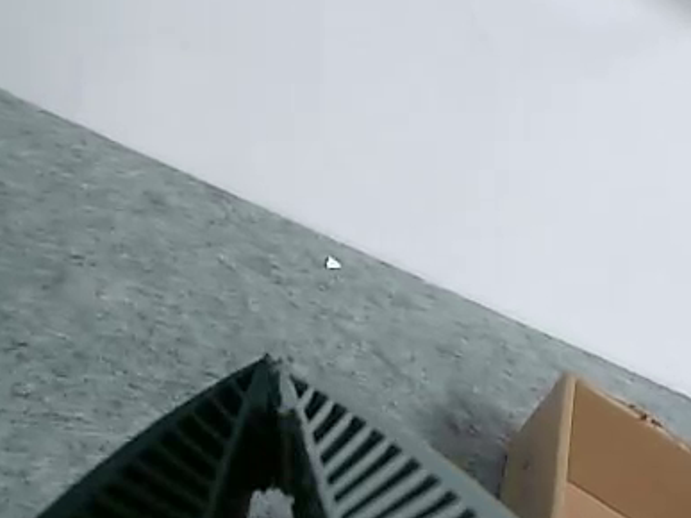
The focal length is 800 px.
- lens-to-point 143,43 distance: 433 millimeters
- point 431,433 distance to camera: 374 millimeters
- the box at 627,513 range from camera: 385 millimeters
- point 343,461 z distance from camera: 103 millimeters
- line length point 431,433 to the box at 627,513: 102 millimeters
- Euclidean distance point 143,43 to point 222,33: 43 millimeters
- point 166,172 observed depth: 456 millimeters
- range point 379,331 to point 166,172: 152 millimeters
